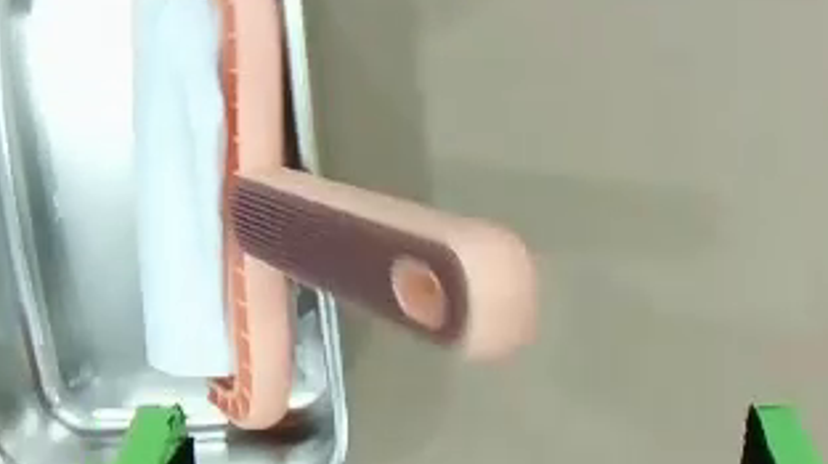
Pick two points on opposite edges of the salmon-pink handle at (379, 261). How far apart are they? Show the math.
Actual span: about 2.5 cm
Opposite edges: (361, 304), (406, 202)
Span in the image = sqrt((406 - 361)^2 + (304 - 202)^2) = 111 px
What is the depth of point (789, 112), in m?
0.307
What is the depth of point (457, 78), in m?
0.303
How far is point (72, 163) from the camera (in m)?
0.305
